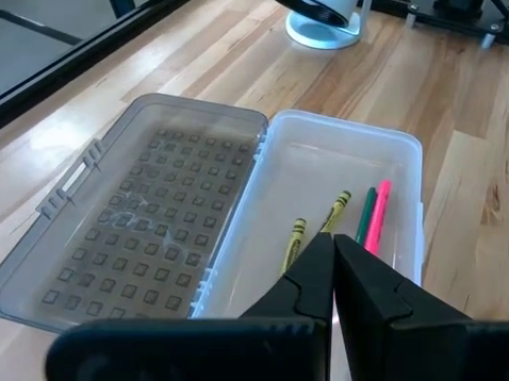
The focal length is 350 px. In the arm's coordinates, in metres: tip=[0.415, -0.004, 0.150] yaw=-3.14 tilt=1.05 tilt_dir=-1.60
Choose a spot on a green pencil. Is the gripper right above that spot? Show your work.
Green pencil: pixel (370, 201)
Going straight down, the gripper lands at: (309, 367)
Offset right in the image ≈ 0.051 m
Offset up in the image ≈ 0.127 m
Image right, in the arm's axes = (cos(yaw), sin(yaw)) = (cos(-3.14), sin(-3.14)) = (-1.000, -0.002)
Image up, in the arm's axes = (-sin(yaw), cos(yaw)) = (0.002, -1.000)
Move = offset right × image right + offset up × image up = 0.051 × (-1.000, -0.002) + 0.127 × (0.002, -1.000) = (-0.051, -0.127) m
Target = tip + move = (0.415, -0.004) + (-0.051, -0.127) = (0.364, -0.131) m
Distance to move = √((-0.051)² + (-0.127)²) = 0.137 m
Lined up (within 0.02 m)? 0.137 ≥ 0.02, so no
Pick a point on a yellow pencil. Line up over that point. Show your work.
Yellow pencil: pixel (341, 201)
Going straight down, the gripper lands at: (309, 367)
Offset right in the image ≈ 0.027 m
Offset up in the image ≈ 0.127 m
Image right, in the arm's axes = (cos(yaw), sin(yaw)) = (cos(-3.14), sin(-3.14)) = (-1.000, -0.002)
Image up, in the arm's axes = (-sin(yaw), cos(yaw)) = (0.002, -1.000)
Move = offset right × image right + offset up × image up = 0.027 × (-1.000, -0.002) + 0.127 × (0.002, -1.000) = (-0.027, -0.127) m
Target = tip + move = (0.415, -0.004) + (-0.027, -0.127) = (0.388, -0.131) m
Distance to move = √((-0.027)² + (-0.127)²) = 0.130 m
Lined up to begin with (within 0.02 m)? 0.130 ≥ 0.02, so no
